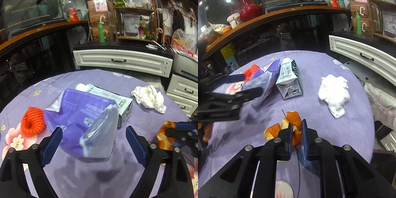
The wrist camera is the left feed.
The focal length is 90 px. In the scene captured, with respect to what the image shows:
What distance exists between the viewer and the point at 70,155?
0.475 ft

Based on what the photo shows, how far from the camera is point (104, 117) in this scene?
0.116 m

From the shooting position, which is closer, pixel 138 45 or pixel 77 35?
pixel 138 45

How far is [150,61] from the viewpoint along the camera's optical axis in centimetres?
53.0

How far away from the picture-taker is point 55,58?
1.242m

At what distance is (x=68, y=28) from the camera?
91.6 cm

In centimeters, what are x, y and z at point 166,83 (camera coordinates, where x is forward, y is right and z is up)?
(59.0, 53.8, 12.4)

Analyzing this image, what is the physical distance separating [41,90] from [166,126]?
1.309ft

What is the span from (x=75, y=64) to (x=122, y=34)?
81.2 centimetres

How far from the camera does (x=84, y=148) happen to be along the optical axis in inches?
3.82

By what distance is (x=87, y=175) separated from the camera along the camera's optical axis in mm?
117

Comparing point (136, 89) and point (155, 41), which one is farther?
point (155, 41)

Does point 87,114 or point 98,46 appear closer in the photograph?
point 87,114

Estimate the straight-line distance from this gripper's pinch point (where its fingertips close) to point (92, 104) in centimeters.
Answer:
3.3

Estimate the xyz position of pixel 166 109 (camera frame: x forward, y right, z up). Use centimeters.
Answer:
(19.3, 17.5, -2.4)

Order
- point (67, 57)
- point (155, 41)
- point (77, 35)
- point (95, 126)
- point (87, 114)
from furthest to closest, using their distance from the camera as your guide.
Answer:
point (67, 57), point (77, 35), point (155, 41), point (87, 114), point (95, 126)

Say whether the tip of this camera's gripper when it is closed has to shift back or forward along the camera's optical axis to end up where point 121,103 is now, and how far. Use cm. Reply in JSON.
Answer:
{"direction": "forward", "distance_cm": 3.0}

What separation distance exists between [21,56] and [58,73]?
43.21 inches

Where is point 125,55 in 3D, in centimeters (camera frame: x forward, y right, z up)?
(58.6, 18.7, 30.1)

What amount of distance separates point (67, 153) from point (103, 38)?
0.835 metres

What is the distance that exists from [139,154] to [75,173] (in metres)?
0.120

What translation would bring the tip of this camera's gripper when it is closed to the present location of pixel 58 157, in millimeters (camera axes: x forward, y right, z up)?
(12, -69, -72)

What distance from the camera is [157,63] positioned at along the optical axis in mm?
519

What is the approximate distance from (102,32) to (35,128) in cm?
81.1

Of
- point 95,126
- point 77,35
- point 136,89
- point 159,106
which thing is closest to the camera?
point 95,126

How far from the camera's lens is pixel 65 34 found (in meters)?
1.005

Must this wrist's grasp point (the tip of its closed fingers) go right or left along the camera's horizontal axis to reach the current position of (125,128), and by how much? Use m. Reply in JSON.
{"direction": "right", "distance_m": 0.060}
